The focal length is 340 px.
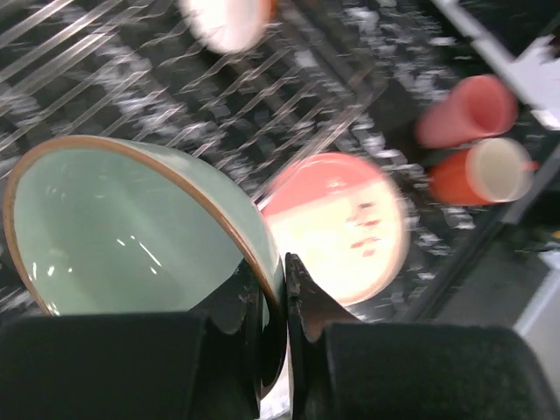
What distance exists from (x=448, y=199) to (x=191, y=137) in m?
0.374

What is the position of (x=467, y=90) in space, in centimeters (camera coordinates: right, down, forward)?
(24.3, -16.0, 44.1)

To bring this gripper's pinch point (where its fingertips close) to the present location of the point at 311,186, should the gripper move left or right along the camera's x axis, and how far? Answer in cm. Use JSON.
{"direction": "right", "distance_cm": 4.4}

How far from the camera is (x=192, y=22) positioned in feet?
1.524

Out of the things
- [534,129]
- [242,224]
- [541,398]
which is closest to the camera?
[541,398]

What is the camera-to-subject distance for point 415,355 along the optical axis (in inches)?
1.24

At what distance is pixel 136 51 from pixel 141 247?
15.36 inches

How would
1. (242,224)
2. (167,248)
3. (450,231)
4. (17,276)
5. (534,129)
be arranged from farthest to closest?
(534,129), (450,231), (17,276), (167,248), (242,224)

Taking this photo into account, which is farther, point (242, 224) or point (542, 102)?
point (542, 102)

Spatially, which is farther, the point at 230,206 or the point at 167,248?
the point at 167,248

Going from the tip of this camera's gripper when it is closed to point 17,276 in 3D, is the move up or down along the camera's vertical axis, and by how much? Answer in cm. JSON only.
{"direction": "down", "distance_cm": 5.4}

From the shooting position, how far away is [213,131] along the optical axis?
45.6 centimetres

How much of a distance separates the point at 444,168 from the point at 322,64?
232 millimetres

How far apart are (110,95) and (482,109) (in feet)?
1.621

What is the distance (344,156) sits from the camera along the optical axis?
1.566 feet

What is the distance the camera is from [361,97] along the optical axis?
0.506m

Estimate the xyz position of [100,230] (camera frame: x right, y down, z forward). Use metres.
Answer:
(-0.080, 0.008, 0.149)

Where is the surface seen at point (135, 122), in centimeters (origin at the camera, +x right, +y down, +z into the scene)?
(-18.8, -11.7, 43.7)

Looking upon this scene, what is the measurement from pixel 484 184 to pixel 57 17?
1.919 ft

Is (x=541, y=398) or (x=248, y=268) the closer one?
(x=541, y=398)

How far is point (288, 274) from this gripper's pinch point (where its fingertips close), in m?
0.033

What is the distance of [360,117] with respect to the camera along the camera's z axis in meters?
0.503

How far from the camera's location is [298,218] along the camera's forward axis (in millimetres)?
461

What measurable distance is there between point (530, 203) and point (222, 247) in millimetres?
588

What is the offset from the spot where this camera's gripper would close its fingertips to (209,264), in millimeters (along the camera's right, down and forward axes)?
(-30, 4, 4)

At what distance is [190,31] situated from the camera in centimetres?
46.3

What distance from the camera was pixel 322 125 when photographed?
19.25 inches
